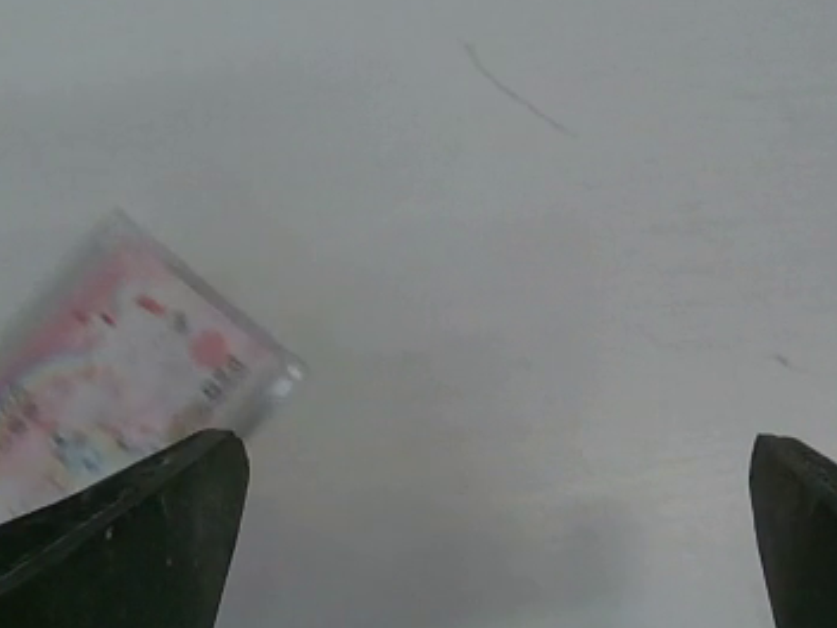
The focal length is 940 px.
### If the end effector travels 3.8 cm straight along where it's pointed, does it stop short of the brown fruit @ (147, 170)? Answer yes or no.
I can't see the brown fruit here.

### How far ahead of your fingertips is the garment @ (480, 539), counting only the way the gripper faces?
I don't see any garment in this image.

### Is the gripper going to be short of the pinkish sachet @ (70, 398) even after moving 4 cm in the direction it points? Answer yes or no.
Yes.

